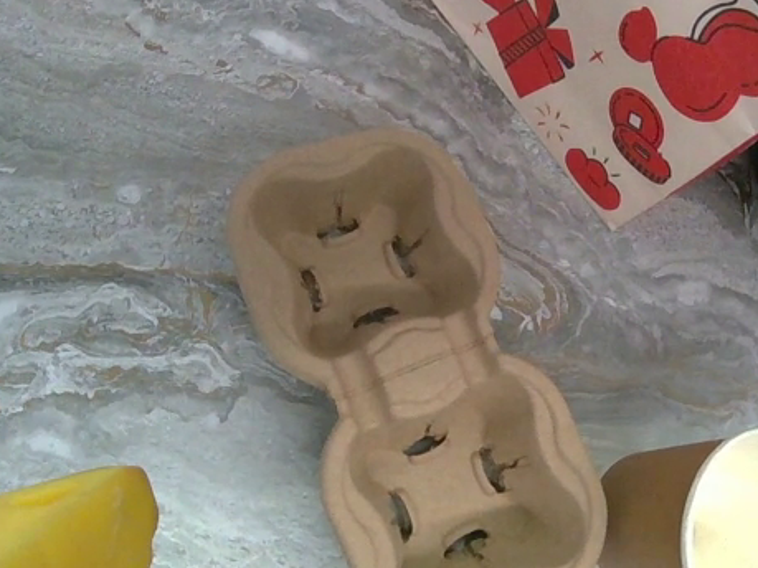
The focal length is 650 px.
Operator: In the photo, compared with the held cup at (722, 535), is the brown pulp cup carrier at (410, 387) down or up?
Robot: Up.
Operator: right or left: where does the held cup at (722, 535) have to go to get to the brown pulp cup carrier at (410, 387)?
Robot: Left.
